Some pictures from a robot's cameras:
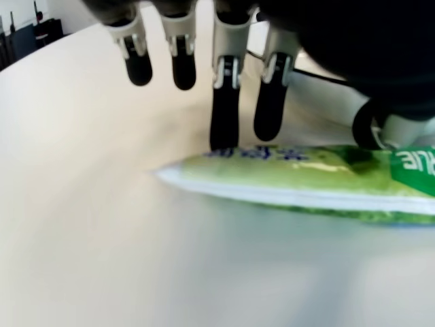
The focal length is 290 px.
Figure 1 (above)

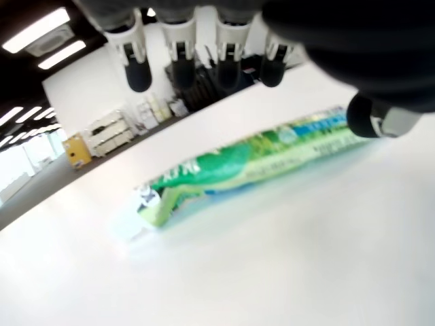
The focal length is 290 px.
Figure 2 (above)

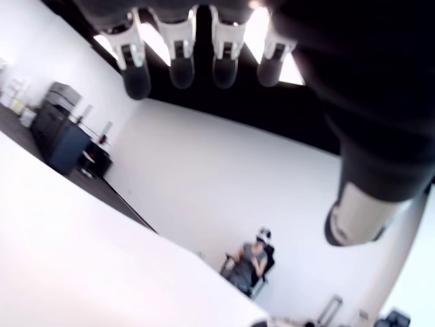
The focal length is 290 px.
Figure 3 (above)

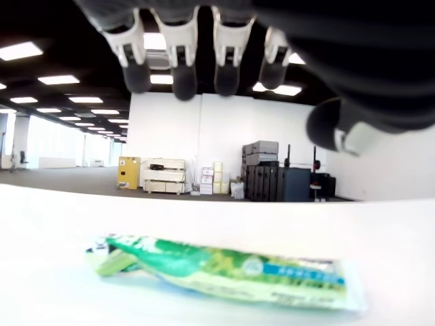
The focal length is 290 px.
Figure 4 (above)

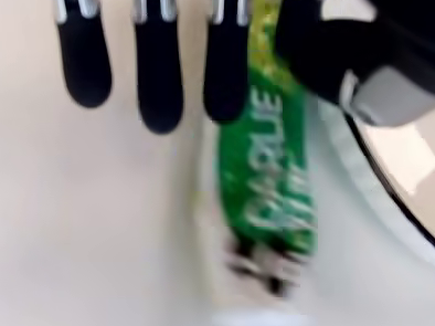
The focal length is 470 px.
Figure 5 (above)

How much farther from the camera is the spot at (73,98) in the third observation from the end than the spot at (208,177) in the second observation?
4.20 meters.
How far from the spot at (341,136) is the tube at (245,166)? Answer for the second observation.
0.05 meters.
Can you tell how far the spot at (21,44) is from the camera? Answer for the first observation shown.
2.73 meters.
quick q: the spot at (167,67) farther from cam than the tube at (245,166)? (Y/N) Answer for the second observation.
Y.
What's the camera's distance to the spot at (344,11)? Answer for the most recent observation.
0.20 meters.
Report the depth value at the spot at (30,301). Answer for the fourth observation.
0.10 meters.
